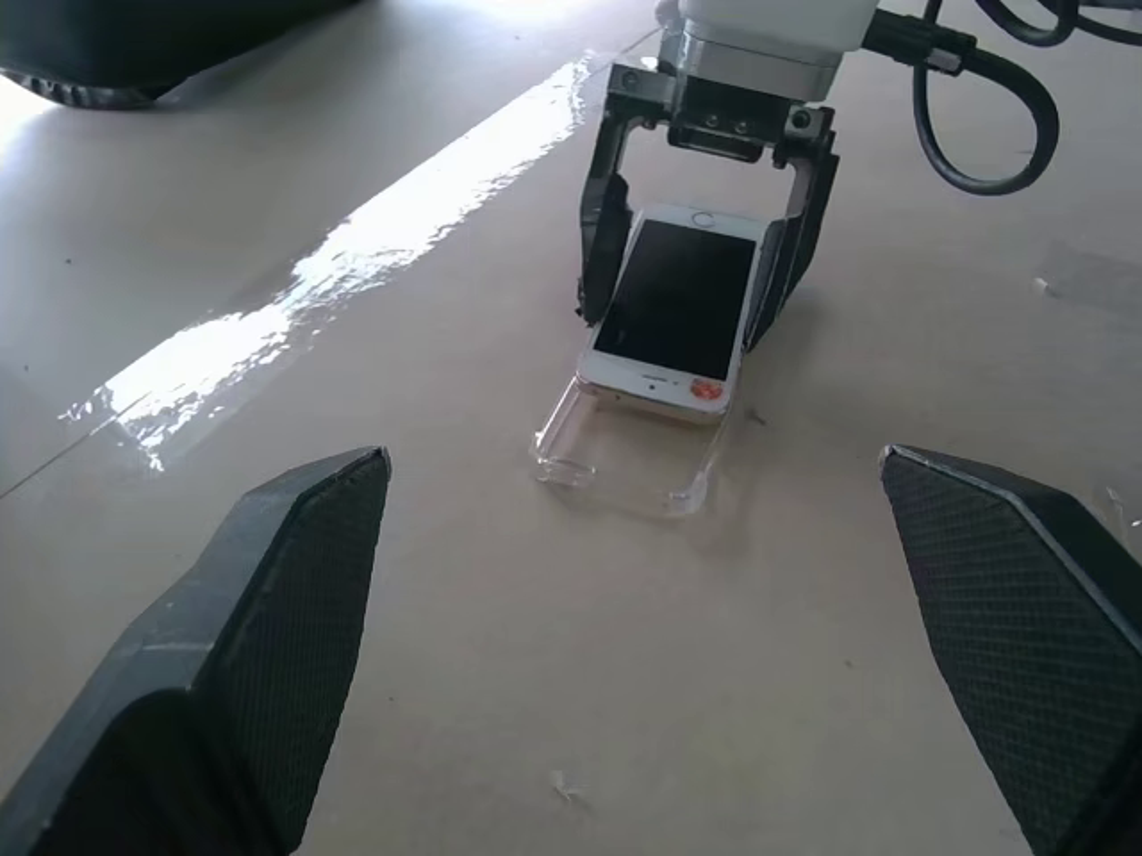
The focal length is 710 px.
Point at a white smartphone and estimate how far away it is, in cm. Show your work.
Position in the image: (664, 346)
Opposite edges: (615, 293), (745, 326)
Size in the image = √((745 - 615)² + (326 - 293)²) = 134 px
True size ≈ 5.0 cm
Distance = focal length · true size / size in the image = 710 · 5.0 / 134 = 26.5 cm
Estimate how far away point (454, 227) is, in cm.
31.8
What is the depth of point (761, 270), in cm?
25.9
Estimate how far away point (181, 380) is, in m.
0.250
